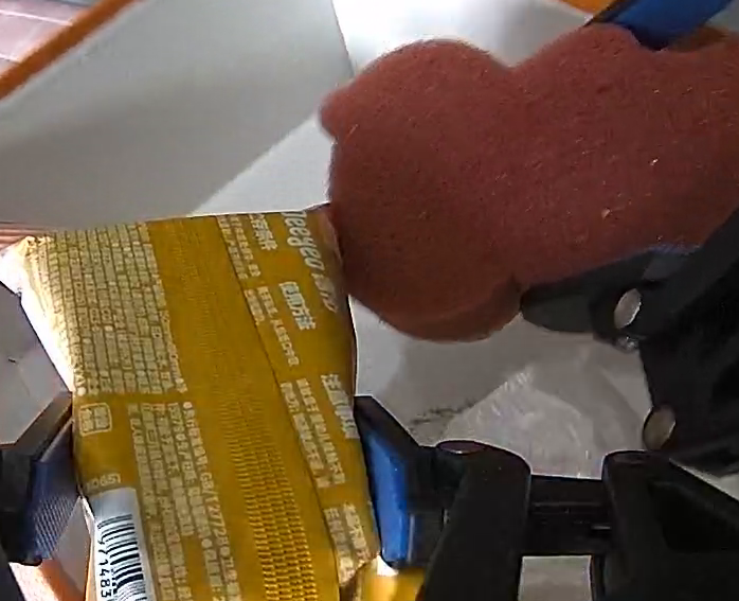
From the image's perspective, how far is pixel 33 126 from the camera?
0.845 ft

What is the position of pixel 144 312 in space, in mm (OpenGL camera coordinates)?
(-39, -2, -132)

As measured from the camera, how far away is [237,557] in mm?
111

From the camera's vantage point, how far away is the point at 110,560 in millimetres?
108

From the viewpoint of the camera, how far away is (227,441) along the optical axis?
12.0 centimetres

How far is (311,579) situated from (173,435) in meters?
0.031

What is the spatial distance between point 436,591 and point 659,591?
0.069ft

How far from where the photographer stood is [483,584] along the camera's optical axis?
72 mm

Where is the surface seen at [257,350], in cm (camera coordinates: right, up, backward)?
(-1.9, -0.8, -13.1)

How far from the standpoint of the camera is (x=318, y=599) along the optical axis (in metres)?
0.113

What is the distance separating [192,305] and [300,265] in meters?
0.022

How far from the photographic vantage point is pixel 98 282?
0.134 m

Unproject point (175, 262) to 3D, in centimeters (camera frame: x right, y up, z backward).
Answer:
(-3.5, 0.7, -14.1)

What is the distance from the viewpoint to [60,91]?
25.7 cm

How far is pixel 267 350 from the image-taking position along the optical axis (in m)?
0.132
